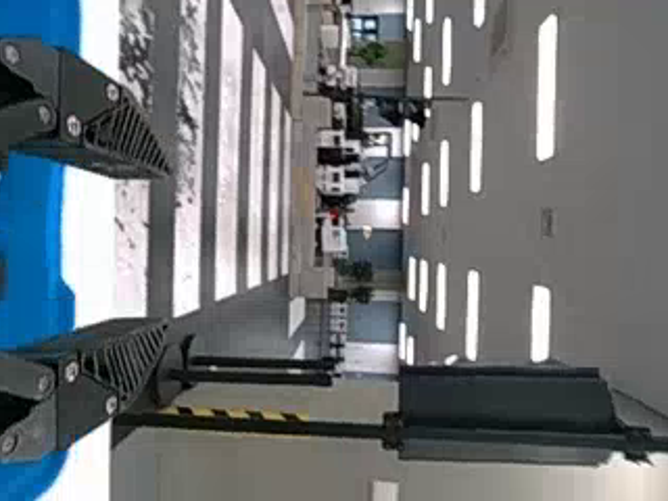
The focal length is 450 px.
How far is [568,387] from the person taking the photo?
61.38 inches

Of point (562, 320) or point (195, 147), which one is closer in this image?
point (195, 147)

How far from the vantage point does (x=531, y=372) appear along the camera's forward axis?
1599 mm

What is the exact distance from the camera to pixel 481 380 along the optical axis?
157.2 cm

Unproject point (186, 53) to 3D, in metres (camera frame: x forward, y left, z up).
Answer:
(2.600, 0.864, 1.159)

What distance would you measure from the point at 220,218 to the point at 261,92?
200.4 centimetres

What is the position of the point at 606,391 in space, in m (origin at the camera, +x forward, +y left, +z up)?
(1.549, -0.919, -0.477)

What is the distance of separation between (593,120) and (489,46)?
2.975 metres

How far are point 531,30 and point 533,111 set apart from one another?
83.2 centimetres

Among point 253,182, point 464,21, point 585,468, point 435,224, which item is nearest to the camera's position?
point 585,468

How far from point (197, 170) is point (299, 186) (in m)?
4.066

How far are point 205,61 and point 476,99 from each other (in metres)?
4.571

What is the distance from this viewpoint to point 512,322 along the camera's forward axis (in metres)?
4.836

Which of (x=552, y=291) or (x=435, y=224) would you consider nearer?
(x=552, y=291)

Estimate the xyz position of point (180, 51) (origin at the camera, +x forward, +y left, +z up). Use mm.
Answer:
(2513, 871, 1133)

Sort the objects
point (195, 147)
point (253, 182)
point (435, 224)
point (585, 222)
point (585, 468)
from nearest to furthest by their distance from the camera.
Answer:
point (585, 468)
point (195, 147)
point (585, 222)
point (253, 182)
point (435, 224)

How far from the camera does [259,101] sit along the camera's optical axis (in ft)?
14.960

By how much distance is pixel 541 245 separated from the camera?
4156mm

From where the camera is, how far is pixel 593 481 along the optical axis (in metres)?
2.152

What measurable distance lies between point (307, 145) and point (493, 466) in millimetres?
5550

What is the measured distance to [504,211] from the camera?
5.193 metres

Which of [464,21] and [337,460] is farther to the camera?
[464,21]

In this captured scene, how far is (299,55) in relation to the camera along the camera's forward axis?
6.877 metres
